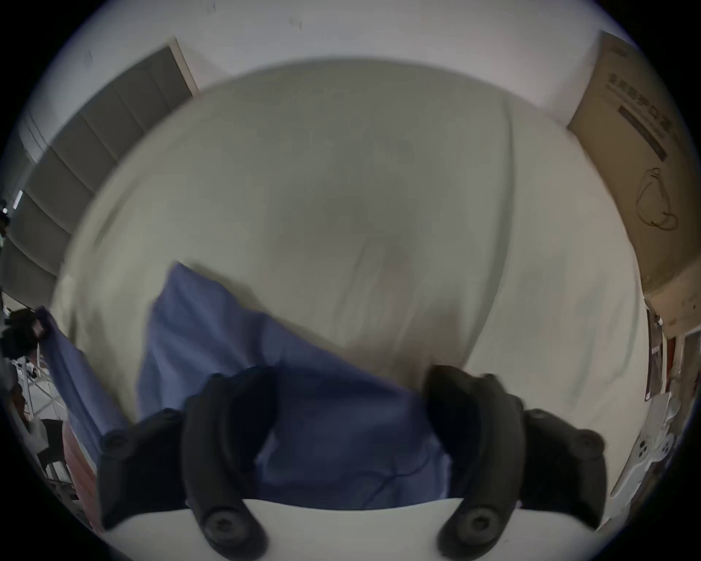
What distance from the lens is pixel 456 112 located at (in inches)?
5.56

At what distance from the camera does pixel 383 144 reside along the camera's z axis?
11.9cm

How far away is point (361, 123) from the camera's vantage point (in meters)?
0.130

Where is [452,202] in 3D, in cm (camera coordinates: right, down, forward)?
(5.7, -4.3, 10.1)

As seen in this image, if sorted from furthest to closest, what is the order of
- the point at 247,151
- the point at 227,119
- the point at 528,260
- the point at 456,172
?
the point at 227,119 → the point at 247,151 → the point at 456,172 → the point at 528,260

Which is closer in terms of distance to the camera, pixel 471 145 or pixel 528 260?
pixel 528 260

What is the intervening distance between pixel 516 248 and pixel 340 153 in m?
0.120

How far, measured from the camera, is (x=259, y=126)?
0.462ft

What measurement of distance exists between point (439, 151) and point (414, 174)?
0.119 feet

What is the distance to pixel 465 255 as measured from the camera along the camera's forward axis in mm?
92

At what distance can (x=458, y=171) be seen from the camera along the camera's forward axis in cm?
10.9

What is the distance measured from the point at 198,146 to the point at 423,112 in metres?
0.223

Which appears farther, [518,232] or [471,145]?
[471,145]

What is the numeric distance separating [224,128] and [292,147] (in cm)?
11.3

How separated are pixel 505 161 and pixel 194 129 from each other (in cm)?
33.4

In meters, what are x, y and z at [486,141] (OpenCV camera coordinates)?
(0.116, -0.118, 0.124)

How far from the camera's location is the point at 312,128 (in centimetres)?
13.1

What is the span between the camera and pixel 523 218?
9.6 centimetres

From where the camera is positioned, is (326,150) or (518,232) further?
(326,150)

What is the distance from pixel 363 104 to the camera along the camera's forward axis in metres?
0.144

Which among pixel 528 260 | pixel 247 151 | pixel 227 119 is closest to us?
pixel 528 260

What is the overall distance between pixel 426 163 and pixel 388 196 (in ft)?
0.128

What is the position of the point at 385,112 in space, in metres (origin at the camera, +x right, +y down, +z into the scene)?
(0.030, -0.143, 0.137)
